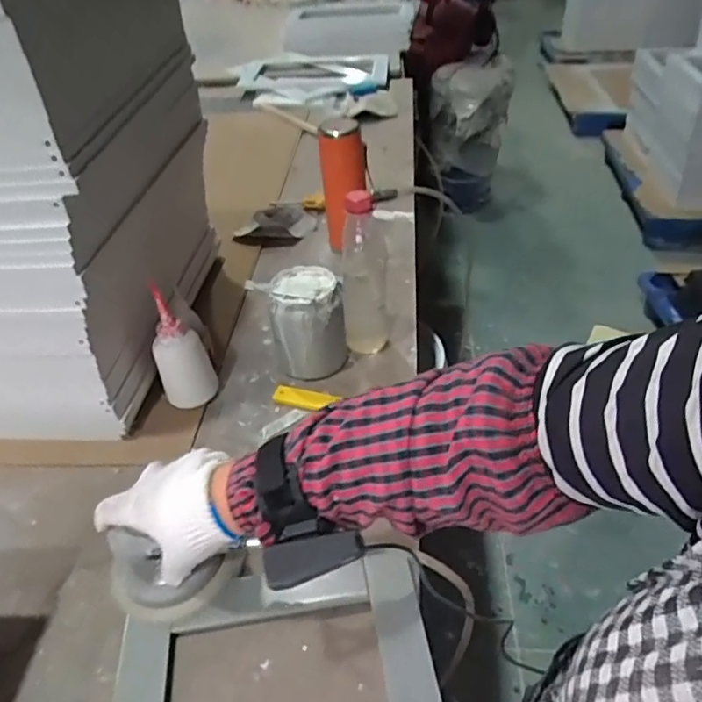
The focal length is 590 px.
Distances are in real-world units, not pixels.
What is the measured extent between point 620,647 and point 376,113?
1.287 meters

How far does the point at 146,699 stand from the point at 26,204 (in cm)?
40.6

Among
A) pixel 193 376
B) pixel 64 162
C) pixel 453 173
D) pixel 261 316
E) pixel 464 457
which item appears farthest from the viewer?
pixel 453 173

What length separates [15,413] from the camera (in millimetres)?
640

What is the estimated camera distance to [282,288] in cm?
68.5

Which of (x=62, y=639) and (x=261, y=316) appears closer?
(x=62, y=639)

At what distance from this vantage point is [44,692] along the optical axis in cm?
47.2

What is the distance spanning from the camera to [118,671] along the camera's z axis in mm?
475

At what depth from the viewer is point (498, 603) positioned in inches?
46.51

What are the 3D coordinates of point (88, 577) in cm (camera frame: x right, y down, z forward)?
(-24.3, 21.0, 54.5)

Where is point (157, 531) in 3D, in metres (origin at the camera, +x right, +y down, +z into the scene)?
(-0.148, 0.138, 0.449)

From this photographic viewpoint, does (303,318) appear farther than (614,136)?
No

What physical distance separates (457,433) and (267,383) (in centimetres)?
42.1

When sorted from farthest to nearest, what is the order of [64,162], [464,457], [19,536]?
[19,536], [64,162], [464,457]

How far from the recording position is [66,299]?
1.742 feet

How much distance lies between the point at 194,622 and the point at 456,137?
2022mm

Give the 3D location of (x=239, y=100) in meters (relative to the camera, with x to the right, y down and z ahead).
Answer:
(-0.285, -0.637, 1.498)

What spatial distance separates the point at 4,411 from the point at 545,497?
57.3cm

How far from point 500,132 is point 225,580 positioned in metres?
2.056

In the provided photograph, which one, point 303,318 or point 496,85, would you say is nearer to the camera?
point 303,318

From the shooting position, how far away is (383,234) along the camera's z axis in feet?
3.299

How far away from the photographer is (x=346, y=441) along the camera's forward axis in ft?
1.267

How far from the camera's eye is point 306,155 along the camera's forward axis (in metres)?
1.116
